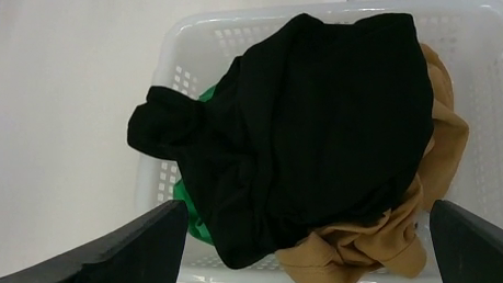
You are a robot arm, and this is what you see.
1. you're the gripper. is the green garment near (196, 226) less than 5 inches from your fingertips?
No.
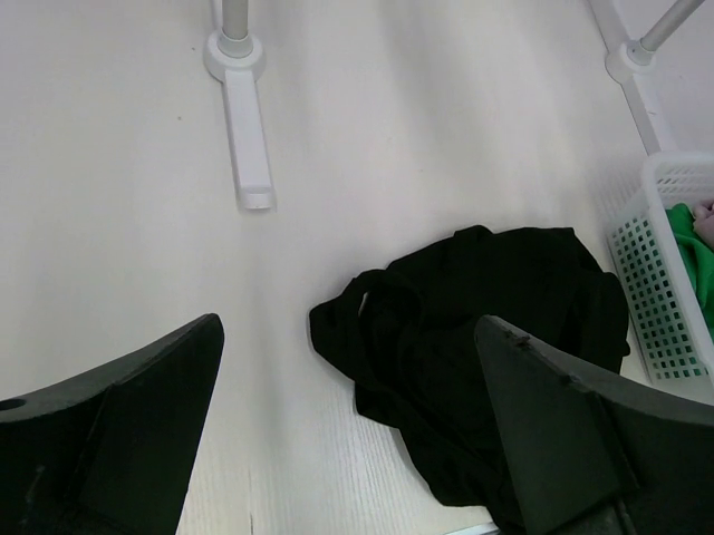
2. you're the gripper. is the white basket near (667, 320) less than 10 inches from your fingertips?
No.
